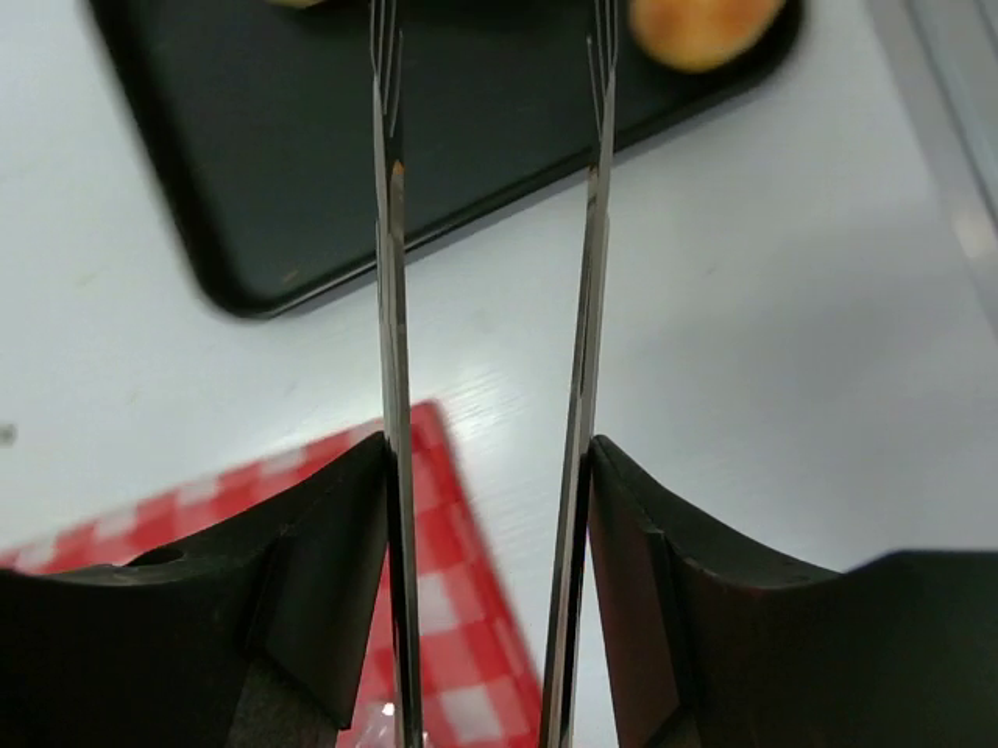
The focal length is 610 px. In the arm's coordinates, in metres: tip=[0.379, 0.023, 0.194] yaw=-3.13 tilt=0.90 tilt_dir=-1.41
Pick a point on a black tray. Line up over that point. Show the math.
Black tray: at (247, 92)
Where the gripper would land: (567, 410)
Offset right in the image: about -0.183 m
Offset up in the image: about 0.181 m
Image right, in the arm's axes = (cos(yaw), sin(yaw)) = (cos(-3.13), sin(-3.13)) = (-1.000, -0.012)
Image up, in the arm's axes = (-sin(yaw), cos(yaw)) = (0.012, -1.000)
Move = offset right * image right + offset up * image up = -0.183 * (-1.000, -0.012) + 0.181 * (0.012, -1.000) = (0.185, -0.179) m
Goal = tip + move = (0.379, 0.023) + (0.185, -0.179) = (0.564, -0.156) m
Distance to move = sqrt(0.185^2 + (-0.179)^2) = 0.257 m
Lined up to begin with (within 0.02 m)? 0.257 >= 0.02, so no
